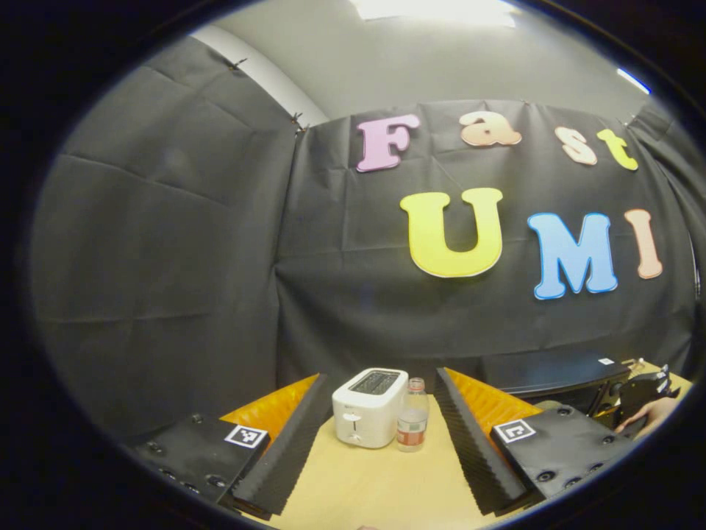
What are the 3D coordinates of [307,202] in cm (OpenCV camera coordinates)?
(-20.5, -31.1, 98.4)

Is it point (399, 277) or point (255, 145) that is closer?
point (399, 277)

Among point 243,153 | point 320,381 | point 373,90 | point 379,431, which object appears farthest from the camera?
point 373,90

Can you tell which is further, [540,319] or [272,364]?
[272,364]

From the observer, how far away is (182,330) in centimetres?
52.9

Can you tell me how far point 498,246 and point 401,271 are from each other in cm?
33.7

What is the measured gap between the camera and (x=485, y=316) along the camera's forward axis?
62.8 centimetres

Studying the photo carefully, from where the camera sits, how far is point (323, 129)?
44.91 inches

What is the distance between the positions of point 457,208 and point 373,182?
14.37 inches

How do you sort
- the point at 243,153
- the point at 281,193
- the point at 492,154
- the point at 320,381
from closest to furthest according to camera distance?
the point at 320,381 → the point at 492,154 → the point at 243,153 → the point at 281,193

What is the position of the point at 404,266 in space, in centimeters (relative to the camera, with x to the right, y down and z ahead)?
(17.0, 0.4, 75.8)

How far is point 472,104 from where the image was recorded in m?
0.815

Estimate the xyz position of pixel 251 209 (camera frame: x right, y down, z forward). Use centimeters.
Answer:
(-40.3, -24.8, 84.9)

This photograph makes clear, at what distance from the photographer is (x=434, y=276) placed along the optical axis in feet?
2.328

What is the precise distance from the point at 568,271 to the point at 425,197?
1.939 feet

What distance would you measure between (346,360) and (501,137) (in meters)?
1.215

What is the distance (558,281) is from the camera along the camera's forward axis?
534 millimetres

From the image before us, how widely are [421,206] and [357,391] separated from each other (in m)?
0.690

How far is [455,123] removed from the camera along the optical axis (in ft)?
2.726

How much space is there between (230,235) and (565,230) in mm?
1162

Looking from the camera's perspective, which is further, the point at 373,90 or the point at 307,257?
the point at 373,90

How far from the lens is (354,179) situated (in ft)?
3.130

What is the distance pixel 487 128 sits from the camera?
752mm
